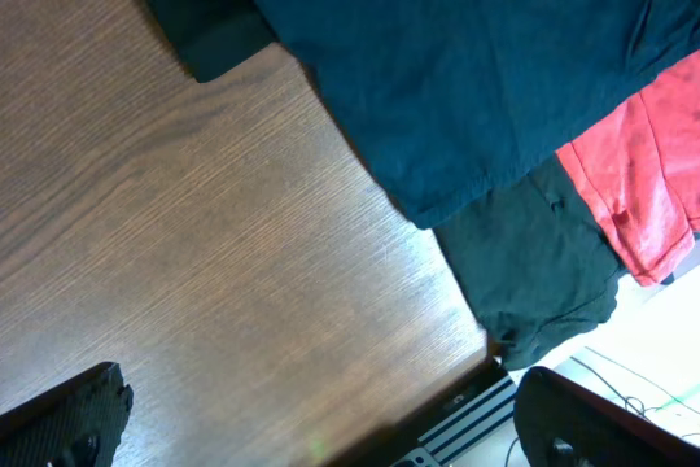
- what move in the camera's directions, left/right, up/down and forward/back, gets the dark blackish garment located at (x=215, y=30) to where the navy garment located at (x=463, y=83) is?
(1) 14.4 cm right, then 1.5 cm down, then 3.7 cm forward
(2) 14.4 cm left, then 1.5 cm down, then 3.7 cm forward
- 1
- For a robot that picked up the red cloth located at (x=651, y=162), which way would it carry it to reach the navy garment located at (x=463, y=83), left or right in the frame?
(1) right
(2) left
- 2
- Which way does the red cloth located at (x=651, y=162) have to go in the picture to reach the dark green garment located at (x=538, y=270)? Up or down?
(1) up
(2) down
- 2
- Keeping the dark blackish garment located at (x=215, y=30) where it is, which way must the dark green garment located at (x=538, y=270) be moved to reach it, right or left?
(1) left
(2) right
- 1
